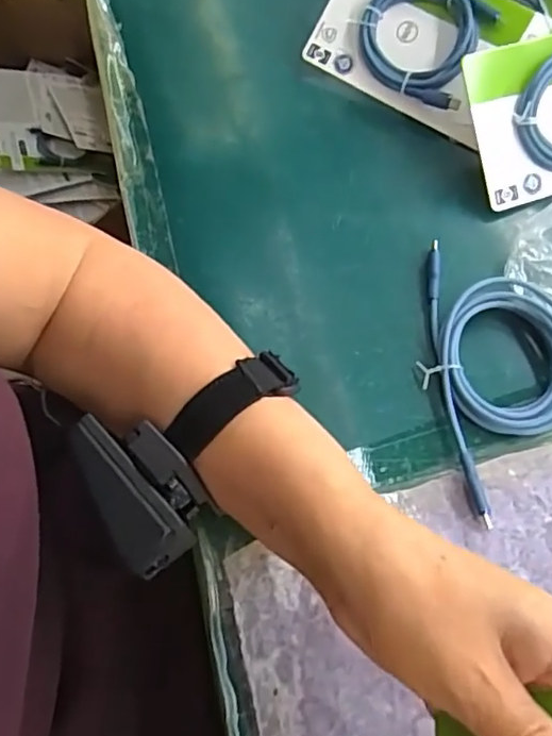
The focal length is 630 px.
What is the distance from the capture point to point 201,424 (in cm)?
28.8

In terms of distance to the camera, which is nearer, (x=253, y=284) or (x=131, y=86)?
(x=253, y=284)

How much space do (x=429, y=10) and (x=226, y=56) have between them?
160 mm

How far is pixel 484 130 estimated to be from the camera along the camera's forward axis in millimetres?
388

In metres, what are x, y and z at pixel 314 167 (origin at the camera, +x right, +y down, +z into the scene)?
(0.027, -0.140, 0.428)

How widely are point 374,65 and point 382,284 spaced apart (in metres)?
0.173

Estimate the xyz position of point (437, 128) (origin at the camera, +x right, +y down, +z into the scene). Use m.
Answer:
(0.115, -0.171, 0.427)

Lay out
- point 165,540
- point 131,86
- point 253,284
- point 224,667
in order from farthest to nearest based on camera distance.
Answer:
point 131,86 > point 253,284 > point 224,667 > point 165,540

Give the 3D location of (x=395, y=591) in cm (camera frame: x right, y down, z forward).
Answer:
(4.2, 7.7, 22.6)

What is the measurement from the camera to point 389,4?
16.79 inches

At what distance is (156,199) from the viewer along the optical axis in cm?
42.4

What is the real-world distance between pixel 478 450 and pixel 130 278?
0.681ft

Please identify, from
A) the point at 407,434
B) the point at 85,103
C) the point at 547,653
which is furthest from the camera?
the point at 85,103

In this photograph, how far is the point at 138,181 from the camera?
43.0 centimetres

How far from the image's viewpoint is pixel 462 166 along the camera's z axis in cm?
41.7

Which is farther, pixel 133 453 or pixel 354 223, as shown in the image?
pixel 354 223

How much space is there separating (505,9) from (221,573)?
403 millimetres

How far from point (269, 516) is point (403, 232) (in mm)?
215

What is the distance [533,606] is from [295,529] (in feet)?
0.299

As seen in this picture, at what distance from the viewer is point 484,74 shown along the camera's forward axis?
1.240 ft

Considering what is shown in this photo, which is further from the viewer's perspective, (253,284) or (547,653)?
(253,284)

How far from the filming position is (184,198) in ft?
1.412

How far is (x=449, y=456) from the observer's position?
0.346 meters
